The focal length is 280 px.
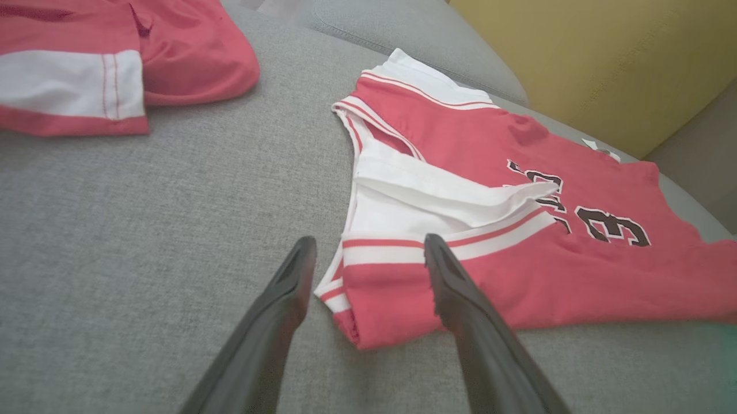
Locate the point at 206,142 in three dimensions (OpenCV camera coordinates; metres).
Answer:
(-0.093, -0.045, 0.161)

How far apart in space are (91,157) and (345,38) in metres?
0.50

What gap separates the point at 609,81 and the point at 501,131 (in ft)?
1.67

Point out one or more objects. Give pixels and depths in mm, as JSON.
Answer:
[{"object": "jersey", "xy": [518, 276], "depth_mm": 163}]

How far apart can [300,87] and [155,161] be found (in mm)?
126

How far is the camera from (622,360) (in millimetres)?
175

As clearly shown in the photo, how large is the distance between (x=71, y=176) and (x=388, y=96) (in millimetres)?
222

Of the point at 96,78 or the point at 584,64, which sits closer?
the point at 96,78

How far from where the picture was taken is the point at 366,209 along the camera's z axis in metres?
0.16

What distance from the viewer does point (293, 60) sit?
0.25 m

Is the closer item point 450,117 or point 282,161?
point 282,161

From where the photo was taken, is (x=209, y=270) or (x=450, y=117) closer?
(x=209, y=270)

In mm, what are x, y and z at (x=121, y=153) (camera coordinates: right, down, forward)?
(-126, -34, 140)

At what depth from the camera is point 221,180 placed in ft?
0.49

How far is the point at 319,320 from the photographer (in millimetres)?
128

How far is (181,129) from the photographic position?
6.33 inches

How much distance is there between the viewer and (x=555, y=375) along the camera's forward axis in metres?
0.15

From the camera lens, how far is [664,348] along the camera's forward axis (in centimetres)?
19.5
